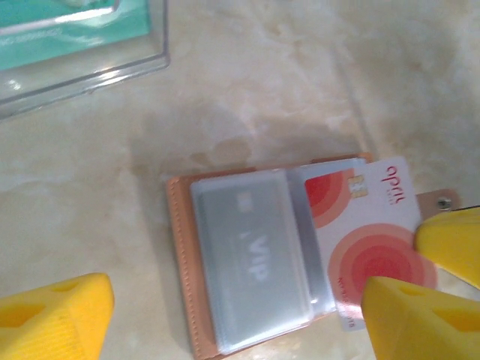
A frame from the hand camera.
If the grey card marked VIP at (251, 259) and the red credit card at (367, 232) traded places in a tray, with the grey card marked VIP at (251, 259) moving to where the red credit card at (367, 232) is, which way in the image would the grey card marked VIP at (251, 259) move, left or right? right
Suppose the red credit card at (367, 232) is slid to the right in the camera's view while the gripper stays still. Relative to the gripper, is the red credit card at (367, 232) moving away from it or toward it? away from it
